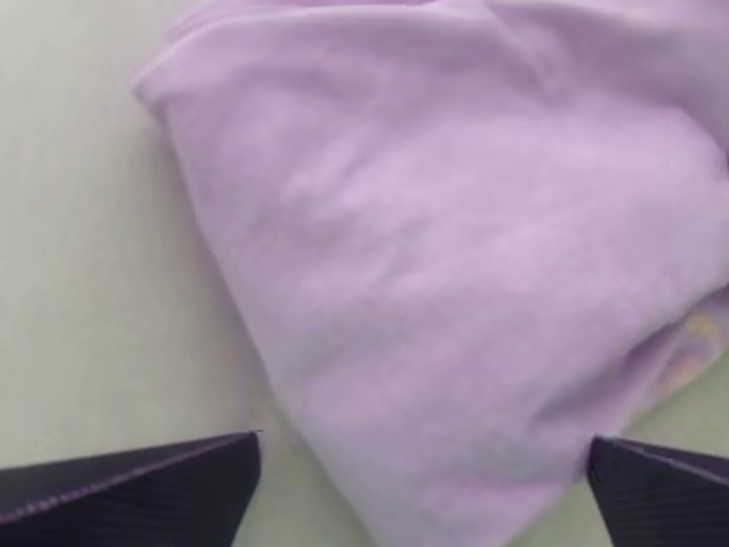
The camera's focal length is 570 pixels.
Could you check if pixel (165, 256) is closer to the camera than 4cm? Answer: No
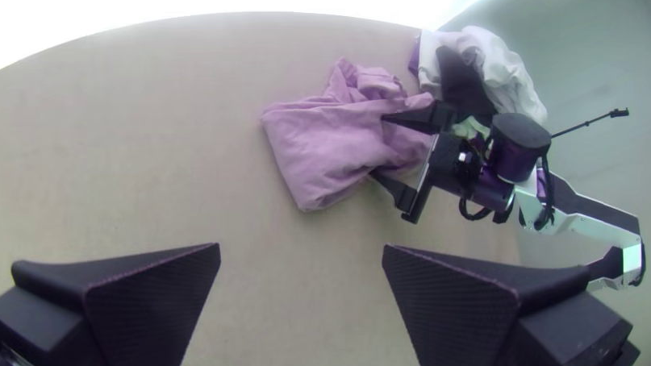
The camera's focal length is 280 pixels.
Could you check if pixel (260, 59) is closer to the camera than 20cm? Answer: No
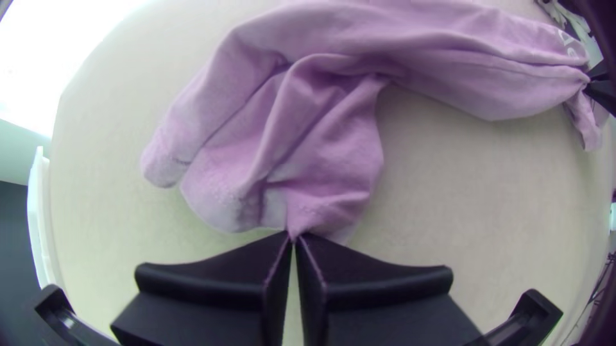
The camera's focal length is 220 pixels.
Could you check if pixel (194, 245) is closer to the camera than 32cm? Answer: Yes
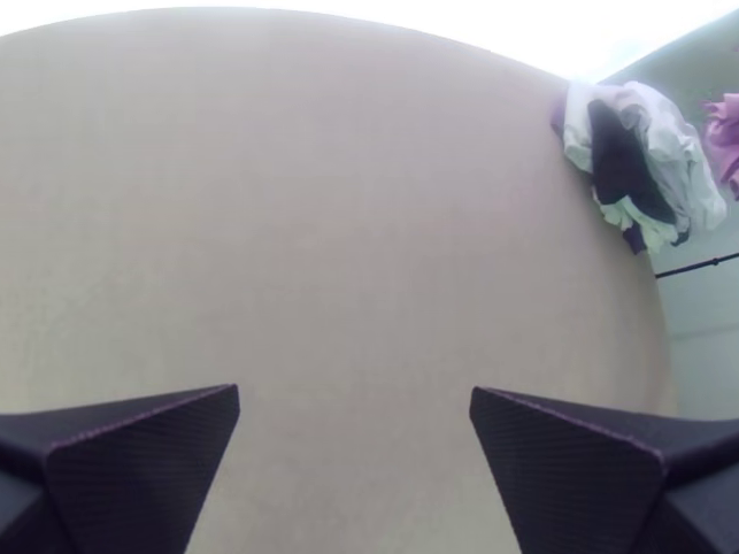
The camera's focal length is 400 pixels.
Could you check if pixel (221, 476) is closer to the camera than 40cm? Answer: Yes
